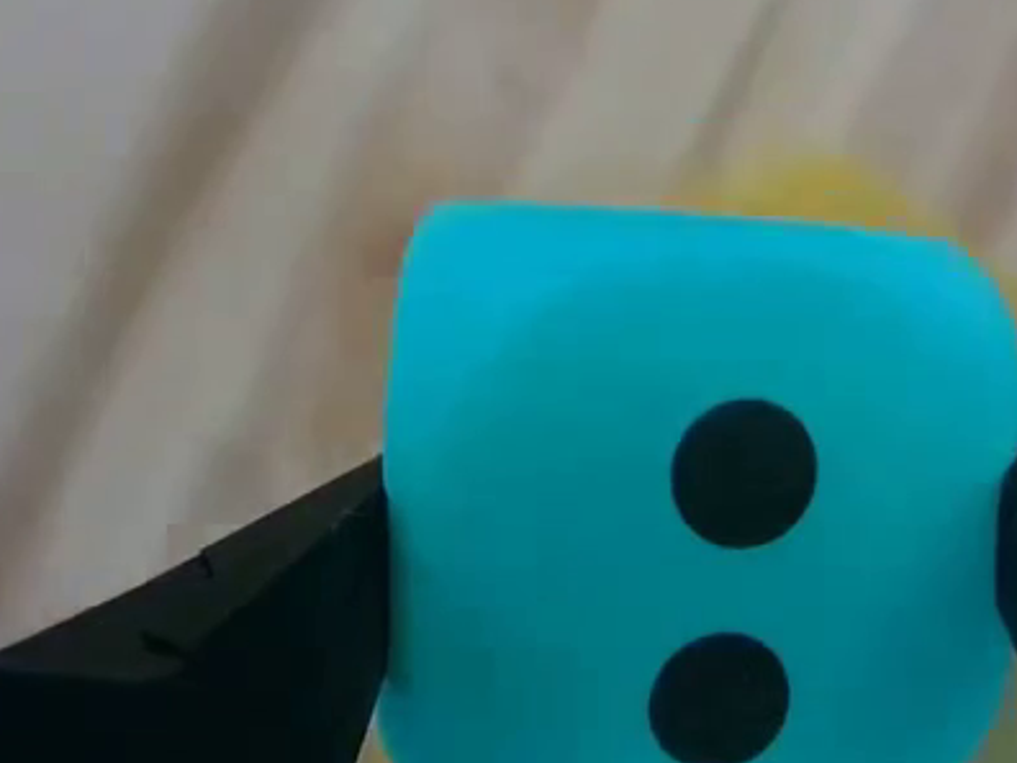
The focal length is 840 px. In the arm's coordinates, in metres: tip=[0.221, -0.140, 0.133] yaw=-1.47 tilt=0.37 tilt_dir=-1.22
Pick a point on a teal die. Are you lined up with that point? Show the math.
Teal die: pixel (697, 507)
Where the gripper would land: (703, 481)
Error right in the picture ≈ -0.008 m
Error up in the picture ≈ 0.005 m (measured parallel to the ground, though from here the point appears below the landing spot)
Picture right, in the arm's axes = (cos(yaw), sin(yaw)) = (cos(-1.47), sin(-1.47)) = (0.101, -0.995)
Picture up, in the arm's axes = (-sin(yaw), cos(yaw)) = (0.995, 0.101)
Move = error right * picture right + error up * picture up = -0.008 * (0.101, -0.995) + 0.005 * (0.995, 0.101) = (0.004, 0.008) m
New position = tip + move = (0.221, -0.140) + (0.004, 0.008) = (0.225, -0.132) m
Distance to move = sqrt(0.004^2 + 0.008^2) = 0.009 m
Lined up (within 0.02 m)? 0.009 < 0.02, so yes
